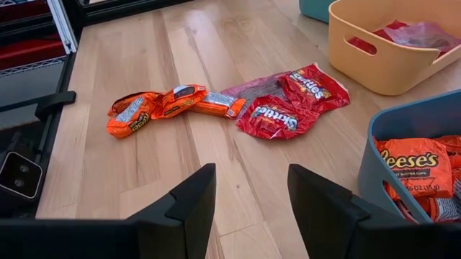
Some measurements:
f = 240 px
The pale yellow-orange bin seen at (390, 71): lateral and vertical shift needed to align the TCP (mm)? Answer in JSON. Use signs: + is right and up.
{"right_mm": 173, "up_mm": 26}
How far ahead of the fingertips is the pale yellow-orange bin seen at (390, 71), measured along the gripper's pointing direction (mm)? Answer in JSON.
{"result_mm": 181}
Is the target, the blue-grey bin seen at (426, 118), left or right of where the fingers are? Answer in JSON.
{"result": "right"}
